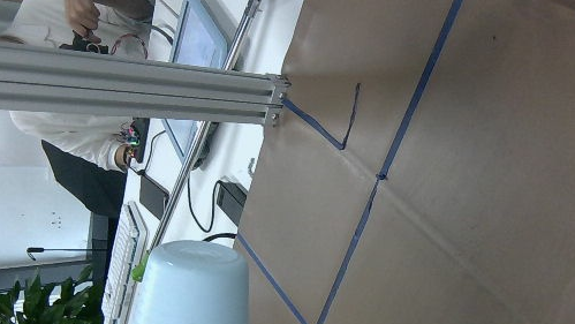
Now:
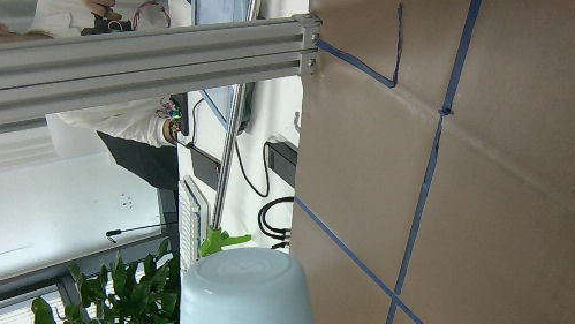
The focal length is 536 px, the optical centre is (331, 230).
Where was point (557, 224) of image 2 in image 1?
[456, 282]
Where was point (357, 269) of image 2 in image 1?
[284, 306]
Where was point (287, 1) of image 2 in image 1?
[262, 61]
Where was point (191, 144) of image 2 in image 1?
[143, 172]
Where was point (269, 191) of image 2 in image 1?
[212, 227]
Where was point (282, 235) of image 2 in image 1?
hidden
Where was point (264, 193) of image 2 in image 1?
[207, 228]
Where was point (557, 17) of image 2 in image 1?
[475, 117]
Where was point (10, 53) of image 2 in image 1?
[14, 54]
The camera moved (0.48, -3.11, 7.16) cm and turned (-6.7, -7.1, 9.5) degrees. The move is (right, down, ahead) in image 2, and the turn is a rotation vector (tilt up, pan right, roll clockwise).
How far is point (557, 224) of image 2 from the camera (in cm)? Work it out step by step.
In image 1: (456, 282)
Lens distortion: small
Corrected for the turn = (456, 282) rotated by (6.7, 7.1, -9.5) degrees = (530, 192)
Disparity in y = 192 − 224 = -32 px
Pixels from centre = 192 − 230 = -38 px
Depth = (focal length × move down − pixels from centre × move ahead) ÷ disparity = (536 × (-3.11) − (-38) × 7.16) ÷ (-32) = (-1666.96 − (-272.08)) ÷ (-32) = -1394.88 ÷ (-32) = 43.6 cm
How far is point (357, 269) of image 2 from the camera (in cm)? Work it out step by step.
In image 1: (284, 306)
Lens distortion: small
Corrected for the turn = (284, 306) rotated by (6.7, 7.1, -9.5) degrees = (358, 244)
Disparity in y = 244 − 269 = -25 px
Pixels from centre = 244 − 230 = 14 px
Depth = (focal length × move down − pixels from centre × move ahead) ÷ disparity = (536 × (-3.11) − 14 × 7.16) ÷ (-25) = (-1666.96 − 100.24) ÷ (-25) = -1767.2 ÷ (-25) = 70.7 cm
